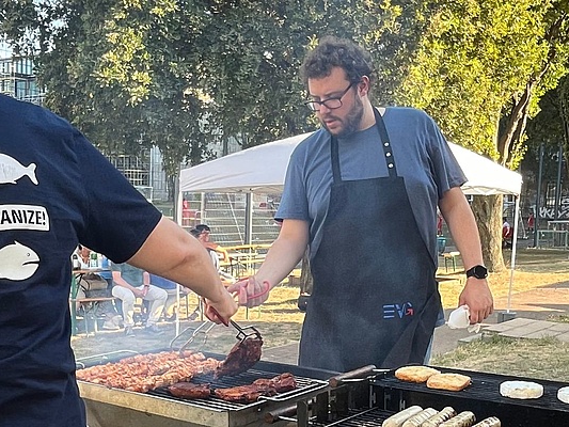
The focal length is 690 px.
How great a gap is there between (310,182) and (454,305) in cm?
852

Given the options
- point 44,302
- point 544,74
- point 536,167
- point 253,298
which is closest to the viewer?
point 44,302

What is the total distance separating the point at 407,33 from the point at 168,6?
11.5 ft

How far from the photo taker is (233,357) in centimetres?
284

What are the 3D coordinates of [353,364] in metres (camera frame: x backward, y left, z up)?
(-2.72, -0.27, -0.59)

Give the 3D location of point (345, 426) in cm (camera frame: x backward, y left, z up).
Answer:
(-212, -19, -65)

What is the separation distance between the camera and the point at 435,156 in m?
2.72

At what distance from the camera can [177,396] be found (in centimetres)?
256

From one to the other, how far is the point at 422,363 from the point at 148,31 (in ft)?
25.2

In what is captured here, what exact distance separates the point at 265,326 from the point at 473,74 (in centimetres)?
616

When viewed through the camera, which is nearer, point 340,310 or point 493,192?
point 340,310

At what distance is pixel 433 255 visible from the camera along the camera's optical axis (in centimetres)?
270

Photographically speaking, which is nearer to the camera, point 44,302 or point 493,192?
point 44,302

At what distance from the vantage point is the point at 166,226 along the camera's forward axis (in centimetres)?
159

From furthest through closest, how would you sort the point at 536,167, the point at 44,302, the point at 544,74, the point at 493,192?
the point at 536,167
the point at 544,74
the point at 493,192
the point at 44,302

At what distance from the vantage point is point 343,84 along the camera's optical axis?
2.68m

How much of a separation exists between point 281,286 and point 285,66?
5.14 meters

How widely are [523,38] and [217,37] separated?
639cm

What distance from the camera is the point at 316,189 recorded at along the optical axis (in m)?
2.77

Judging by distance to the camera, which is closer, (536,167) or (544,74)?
(544,74)

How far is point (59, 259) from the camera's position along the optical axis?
1368 millimetres

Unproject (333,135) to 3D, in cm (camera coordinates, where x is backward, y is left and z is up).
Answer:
(-275, -19, 31)

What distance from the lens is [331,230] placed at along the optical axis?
270cm
